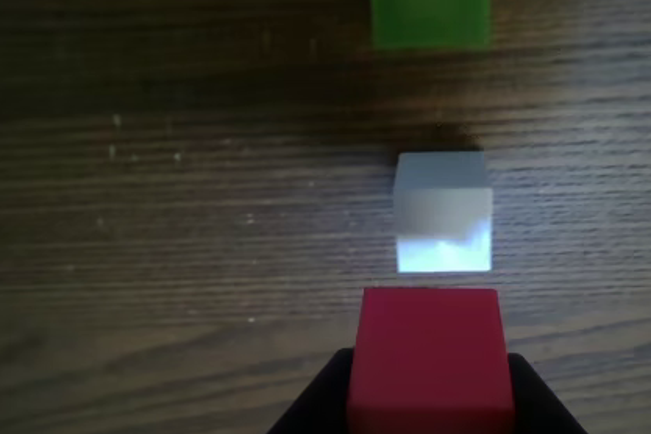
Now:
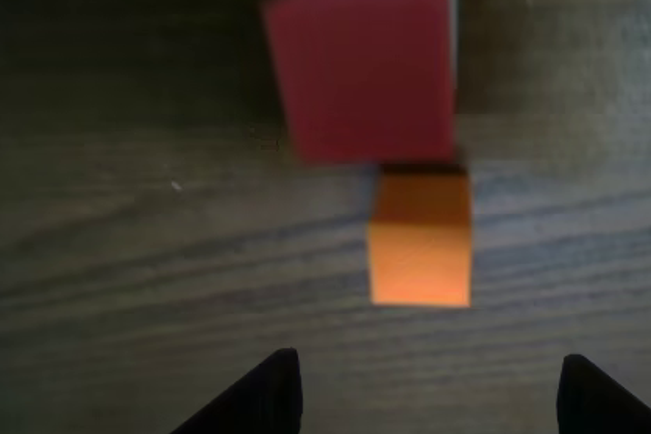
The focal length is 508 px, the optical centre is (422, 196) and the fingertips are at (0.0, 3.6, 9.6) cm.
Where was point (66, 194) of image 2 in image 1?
[156, 325]
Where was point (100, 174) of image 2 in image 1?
[188, 310]
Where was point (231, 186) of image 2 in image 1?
[297, 319]
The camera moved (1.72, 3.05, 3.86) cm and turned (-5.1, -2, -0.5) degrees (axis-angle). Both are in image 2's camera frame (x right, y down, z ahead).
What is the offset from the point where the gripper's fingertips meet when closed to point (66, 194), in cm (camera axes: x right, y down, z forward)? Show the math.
Same point in image 1: (156, 325)
Lens distortion: small
Without the rotation = (156, 325) rotated by (5.1, 2, 0.5) degrees = (182, 274)
Parallax in x = 182 - 66 = 116 px
Pixels from centre = 182 - 422 = -240 px
Depth = (focal length * move right - pixels from centre * move ahead) / parallax = (508 * 1.72 - (-240) * 3.86) / 116 = (873.76 - (-926.4)) / 116 = 1800.16 / 116 = 15.5 cm
Right of the camera = (x - centre x) * depth / focal length = (66 - 422) * 15.5 / 508 = -10.9 cm
Down from the camera = (y - centre y) * depth / focal length = (194 - 196) * 15.5 / 508 = -0.1 cm
Offset = (right, down, depth) - fingertips = (-10.9, -0.1, 15.5) - (0.0, 3.6, 9.6) = (-10.9, -3.7, 5.9) cm
Between the fingers? no
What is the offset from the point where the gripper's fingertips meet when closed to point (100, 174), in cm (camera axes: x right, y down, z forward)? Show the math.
Same point in image 1: (188, 310)
Lens distortion: small
Without the rotation = (188, 310) rotated by (5.1, 2, 0.5) degrees = (212, 260)
Parallax in x = 212 - 100 = 112 px
Pixels from centre = 212 - 422 = -210 px
Depth = (focal length * move right - pixels from centre * move ahead) / parallax = (508 * 1.72 - (-210) * 3.86) / 112 = (873.76 - (-810.6)) / 112 = 1684.36 / 112 = 15.0 cm
Right of the camera = (x - centre x) * depth / focal length = (100 - 422) * 15.0 / 508 = -9.5 cm
Down from the camera = (y - centre y) * depth / focal length = (174 - 196) * 15.0 / 508 = -0.6 cm
Offset = (right, down, depth) - fingertips = (-9.5, -0.6, 15.0) - (0.0, 3.6, 9.6) = (-9.5, -4.2, 5.4) cm
Between the fingers? no
